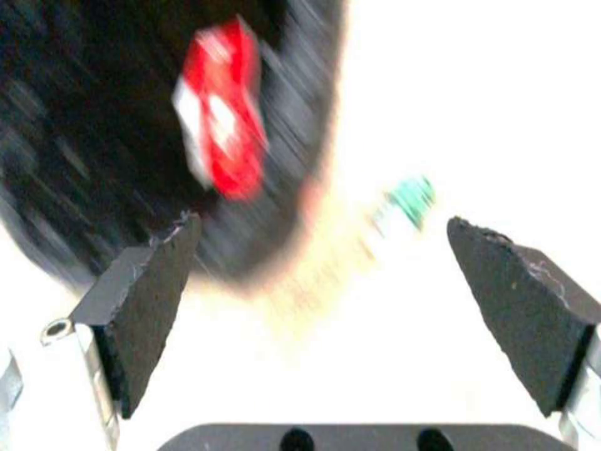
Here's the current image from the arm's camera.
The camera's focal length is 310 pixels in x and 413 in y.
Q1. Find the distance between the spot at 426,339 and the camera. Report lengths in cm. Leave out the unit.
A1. 36.4

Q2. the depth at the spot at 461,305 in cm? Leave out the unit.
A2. 37.5

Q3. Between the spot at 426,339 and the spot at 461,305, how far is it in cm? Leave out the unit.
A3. 5.7

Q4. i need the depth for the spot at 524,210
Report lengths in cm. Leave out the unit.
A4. 41.3

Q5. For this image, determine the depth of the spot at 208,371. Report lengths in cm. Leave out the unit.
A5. 37.6

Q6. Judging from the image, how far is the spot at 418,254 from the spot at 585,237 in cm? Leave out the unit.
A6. 21.2

